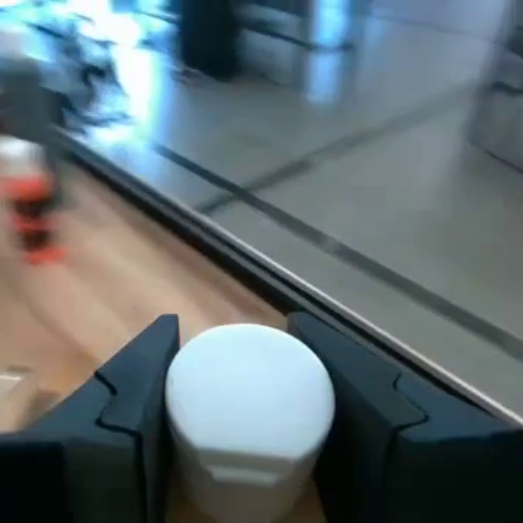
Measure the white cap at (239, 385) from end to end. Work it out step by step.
True size ≈ 2.6 cm
Edge pixels: (199, 334), (298, 461)
Size in the image = √((298 - 199)² + (461 - 334)²) = 161 px
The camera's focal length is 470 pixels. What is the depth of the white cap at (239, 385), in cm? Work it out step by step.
Distance = focal length · true size / size in the image = 470 · 2.6 / 161 = 7.6 cm
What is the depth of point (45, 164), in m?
0.424
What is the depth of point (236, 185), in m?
2.184
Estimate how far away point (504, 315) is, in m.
1.519
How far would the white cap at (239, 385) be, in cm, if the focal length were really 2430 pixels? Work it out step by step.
Distance = focal length · true size / size in the image = 2430 · 2.6 / 161 = 39.2 cm
